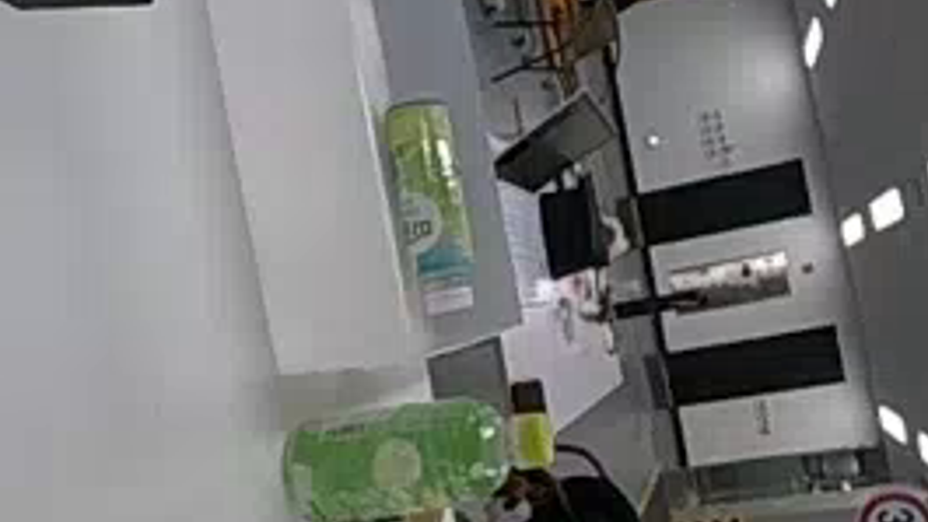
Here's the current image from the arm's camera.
Prompt: Give me the width of the bottle near (383, 464), please. Use inches. Return JSON.
Response: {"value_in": 2.3}

Prompt: Actual length of the bottle near (383, 464), please. Use inches. Return JSON.
Response: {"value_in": 5.6}

Prompt: If I'm looking through this camera, how far away is the bottle near (383, 464), in inches? Return JSON.
Response: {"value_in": 16.9}

